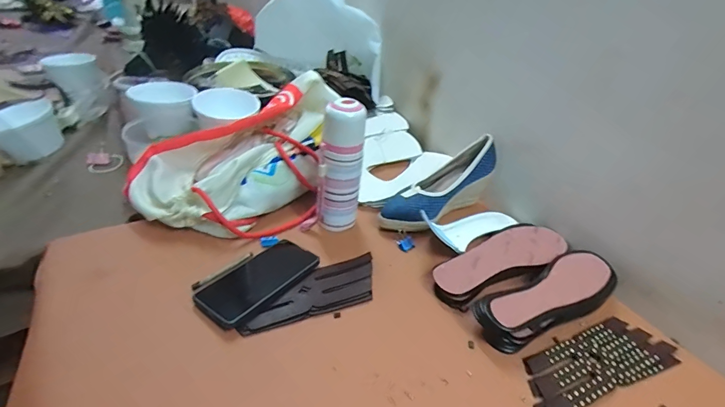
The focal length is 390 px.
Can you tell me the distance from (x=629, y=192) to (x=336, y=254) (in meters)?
0.435

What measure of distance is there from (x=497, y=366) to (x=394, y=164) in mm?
456

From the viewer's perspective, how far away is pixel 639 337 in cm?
51.8

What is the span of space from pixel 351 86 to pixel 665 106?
56.2 centimetres

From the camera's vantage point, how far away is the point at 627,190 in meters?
0.571

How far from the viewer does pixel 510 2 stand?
2.551ft

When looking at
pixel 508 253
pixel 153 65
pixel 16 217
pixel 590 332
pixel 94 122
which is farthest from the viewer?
pixel 153 65

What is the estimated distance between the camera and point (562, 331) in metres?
0.518

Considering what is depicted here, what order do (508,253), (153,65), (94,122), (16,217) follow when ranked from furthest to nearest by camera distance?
(153,65), (94,122), (16,217), (508,253)

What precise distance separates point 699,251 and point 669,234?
3.8 centimetres

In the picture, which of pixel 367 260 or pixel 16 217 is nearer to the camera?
pixel 367 260

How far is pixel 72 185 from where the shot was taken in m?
0.756

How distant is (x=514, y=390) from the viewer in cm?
44.5

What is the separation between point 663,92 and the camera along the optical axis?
531mm

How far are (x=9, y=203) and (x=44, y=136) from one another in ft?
0.580

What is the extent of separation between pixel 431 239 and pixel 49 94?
1.072 metres

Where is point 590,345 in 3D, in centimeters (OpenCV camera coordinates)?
(28.5, 17.8, 49.2)

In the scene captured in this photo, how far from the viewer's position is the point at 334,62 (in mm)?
983

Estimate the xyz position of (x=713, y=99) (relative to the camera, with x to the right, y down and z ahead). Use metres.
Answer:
(0.450, -0.134, 0.505)

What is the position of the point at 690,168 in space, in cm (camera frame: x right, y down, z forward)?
(43.7, -4.6, 52.5)

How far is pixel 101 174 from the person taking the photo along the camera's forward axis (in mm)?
788

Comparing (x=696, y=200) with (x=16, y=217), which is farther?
(x=16, y=217)

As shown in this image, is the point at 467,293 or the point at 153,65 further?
the point at 153,65
